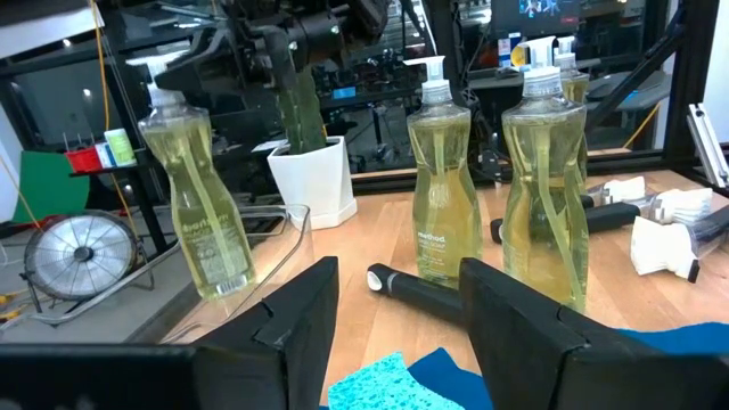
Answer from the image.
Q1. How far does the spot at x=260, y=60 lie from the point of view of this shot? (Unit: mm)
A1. About 350 millimeters

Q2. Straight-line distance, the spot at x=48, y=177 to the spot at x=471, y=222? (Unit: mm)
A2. About 3323 millimeters

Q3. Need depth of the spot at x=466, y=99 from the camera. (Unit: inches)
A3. About 26.3 inches

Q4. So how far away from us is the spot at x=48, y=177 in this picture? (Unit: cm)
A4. About 264.0 centimeters

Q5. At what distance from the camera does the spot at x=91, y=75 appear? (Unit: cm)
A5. About 351.2 centimeters

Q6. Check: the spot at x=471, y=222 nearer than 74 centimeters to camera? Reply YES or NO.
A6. YES

